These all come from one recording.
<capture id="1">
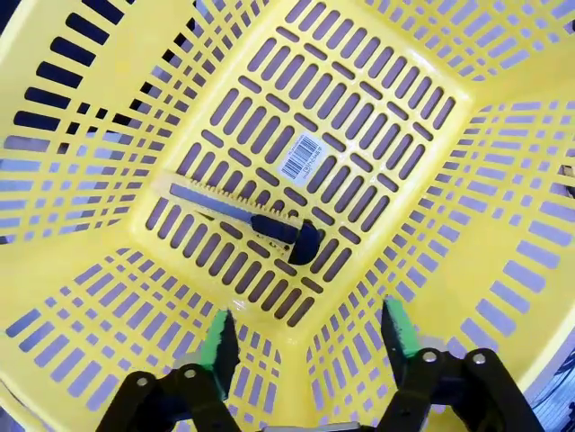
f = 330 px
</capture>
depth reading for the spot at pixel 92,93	14 centimeters
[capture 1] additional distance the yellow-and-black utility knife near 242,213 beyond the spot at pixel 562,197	14 centimeters
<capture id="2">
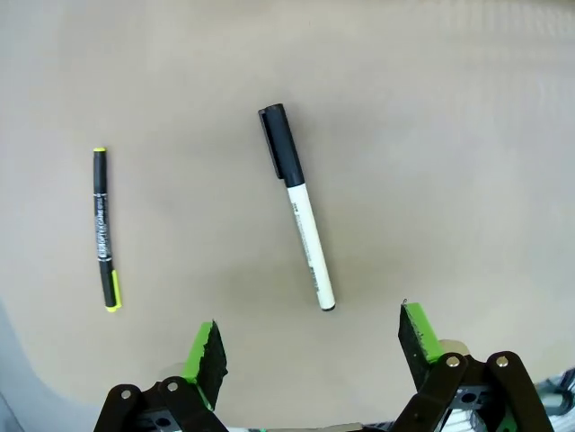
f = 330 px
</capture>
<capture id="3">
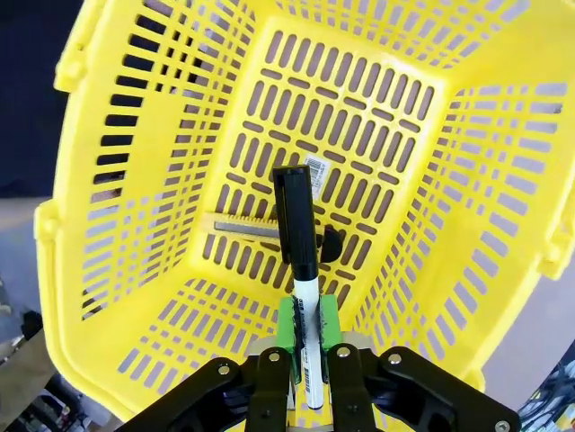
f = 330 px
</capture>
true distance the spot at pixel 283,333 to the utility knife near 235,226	21 centimeters
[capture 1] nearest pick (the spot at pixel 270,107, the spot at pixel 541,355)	the spot at pixel 541,355
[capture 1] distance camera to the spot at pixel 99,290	20 centimeters
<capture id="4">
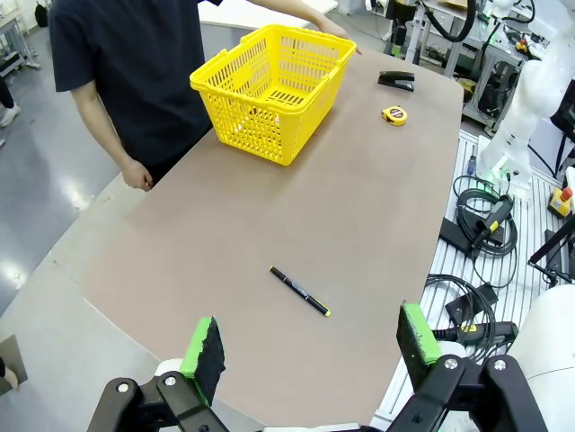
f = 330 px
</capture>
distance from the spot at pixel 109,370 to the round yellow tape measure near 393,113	153 centimeters
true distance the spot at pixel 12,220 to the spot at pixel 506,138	276 centimeters
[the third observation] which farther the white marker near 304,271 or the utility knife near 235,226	the utility knife
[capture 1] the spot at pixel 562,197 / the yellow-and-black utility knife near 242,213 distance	22 centimeters
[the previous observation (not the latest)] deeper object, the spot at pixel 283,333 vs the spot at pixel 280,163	the spot at pixel 280,163
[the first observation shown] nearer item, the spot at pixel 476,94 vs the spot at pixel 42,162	the spot at pixel 42,162
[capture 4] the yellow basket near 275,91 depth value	88 centimeters
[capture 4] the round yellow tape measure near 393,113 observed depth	82 centimeters
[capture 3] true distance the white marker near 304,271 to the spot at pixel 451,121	21 centimeters
